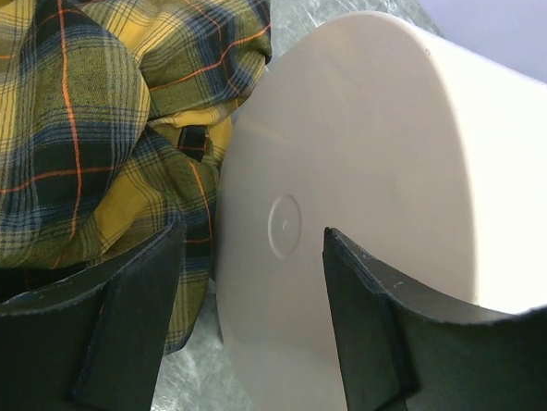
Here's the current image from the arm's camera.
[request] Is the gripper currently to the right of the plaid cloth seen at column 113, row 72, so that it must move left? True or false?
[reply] True.
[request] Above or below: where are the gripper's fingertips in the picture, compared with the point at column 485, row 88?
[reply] Below.
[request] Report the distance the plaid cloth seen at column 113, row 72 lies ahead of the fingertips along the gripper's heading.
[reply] 3.5 inches.
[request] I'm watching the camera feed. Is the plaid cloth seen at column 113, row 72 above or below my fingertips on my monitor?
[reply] Above.
